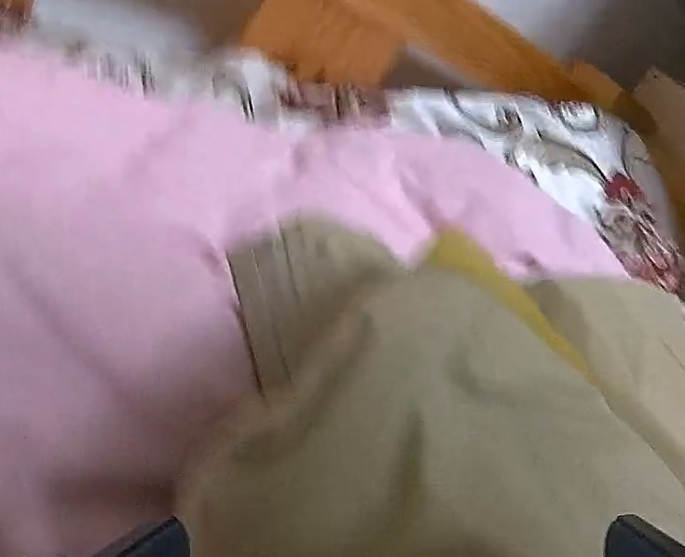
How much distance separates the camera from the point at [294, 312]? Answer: 11 in
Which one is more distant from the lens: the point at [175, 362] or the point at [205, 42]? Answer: The point at [205, 42]
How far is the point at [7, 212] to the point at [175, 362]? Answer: 4 in
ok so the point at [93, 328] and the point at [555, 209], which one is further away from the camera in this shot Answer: The point at [555, 209]
